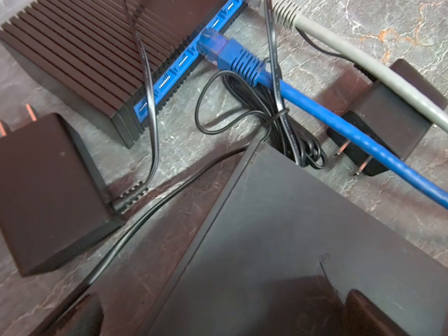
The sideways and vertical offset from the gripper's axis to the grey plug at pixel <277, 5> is 3.3 cm to the right and 9.7 cm up.
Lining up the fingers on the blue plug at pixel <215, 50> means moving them 0.1 cm to the left and 7.8 cm up.
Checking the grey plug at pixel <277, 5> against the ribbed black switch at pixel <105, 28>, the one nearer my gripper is the ribbed black switch.
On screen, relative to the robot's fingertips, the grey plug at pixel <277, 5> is higher.
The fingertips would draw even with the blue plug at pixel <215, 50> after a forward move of 7.5 cm.
